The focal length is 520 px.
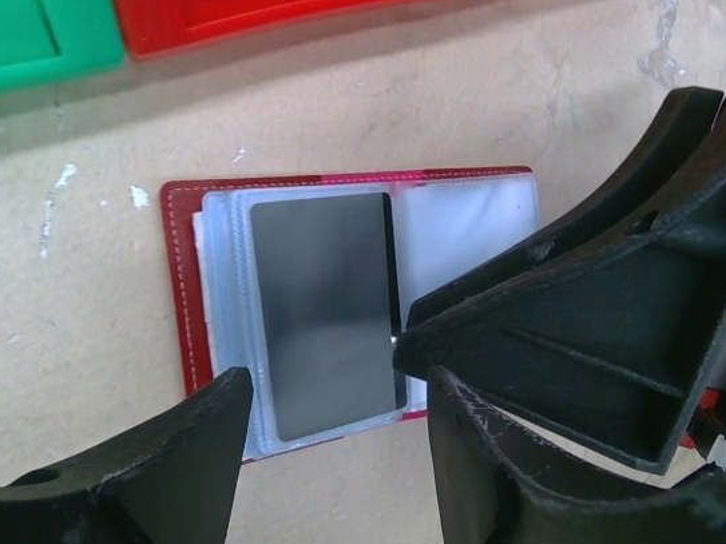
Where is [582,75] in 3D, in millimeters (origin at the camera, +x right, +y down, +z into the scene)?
(107, -96, 254)

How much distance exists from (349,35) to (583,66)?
125mm

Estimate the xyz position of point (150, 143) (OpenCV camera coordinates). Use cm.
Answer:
(-7.0, -4.2, 17.3)

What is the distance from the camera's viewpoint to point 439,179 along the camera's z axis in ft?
0.703

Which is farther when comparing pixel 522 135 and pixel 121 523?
pixel 522 135

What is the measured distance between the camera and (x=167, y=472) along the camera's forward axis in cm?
8.1

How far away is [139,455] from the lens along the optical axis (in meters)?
0.082

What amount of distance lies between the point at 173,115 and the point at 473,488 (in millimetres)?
150

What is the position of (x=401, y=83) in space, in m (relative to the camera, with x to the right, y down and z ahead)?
(0.016, -0.076, 0.212)

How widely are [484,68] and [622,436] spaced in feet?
0.528

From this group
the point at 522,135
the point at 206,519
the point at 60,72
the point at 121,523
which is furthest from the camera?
the point at 522,135

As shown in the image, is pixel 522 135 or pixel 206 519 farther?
pixel 522 135

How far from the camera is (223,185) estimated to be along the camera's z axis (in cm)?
18.3

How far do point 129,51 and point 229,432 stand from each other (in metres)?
0.104

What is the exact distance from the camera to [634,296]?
13.7cm

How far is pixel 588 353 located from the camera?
0.475 feet

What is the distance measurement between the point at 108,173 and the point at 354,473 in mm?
148

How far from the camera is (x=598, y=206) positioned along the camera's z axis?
16.7 cm

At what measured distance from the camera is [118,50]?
0.451ft

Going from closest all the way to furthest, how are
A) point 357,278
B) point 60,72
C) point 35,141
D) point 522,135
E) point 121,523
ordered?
point 121,523, point 60,72, point 35,141, point 357,278, point 522,135

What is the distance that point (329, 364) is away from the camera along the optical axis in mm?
190

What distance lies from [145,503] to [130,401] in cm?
11.4

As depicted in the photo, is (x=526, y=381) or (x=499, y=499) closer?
(x=499, y=499)
